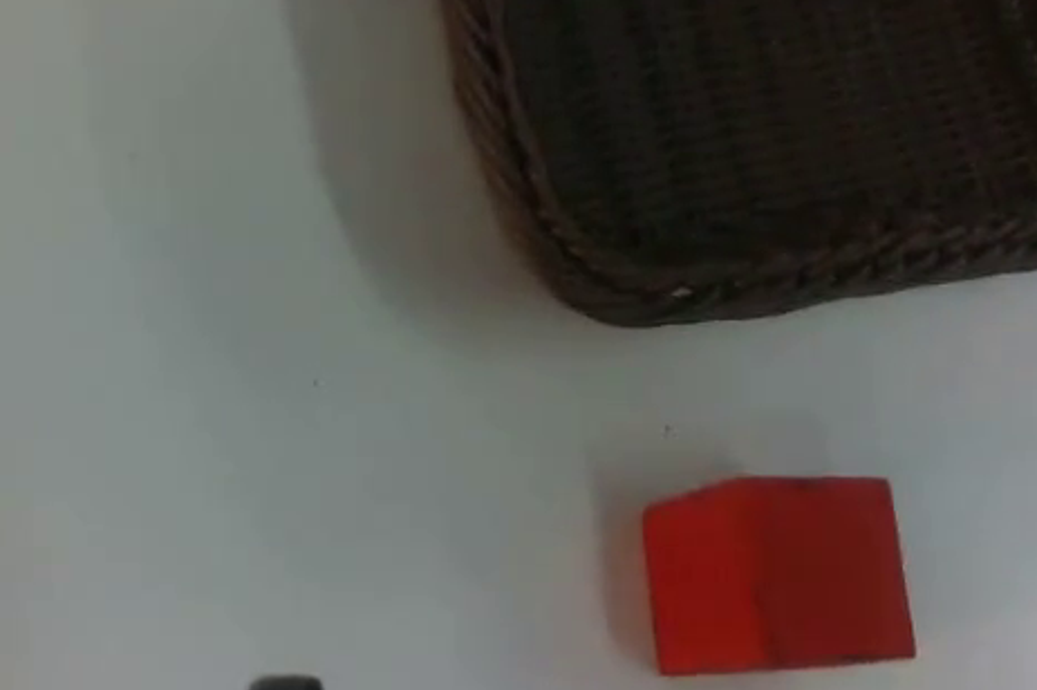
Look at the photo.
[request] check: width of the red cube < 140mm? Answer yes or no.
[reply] Yes.
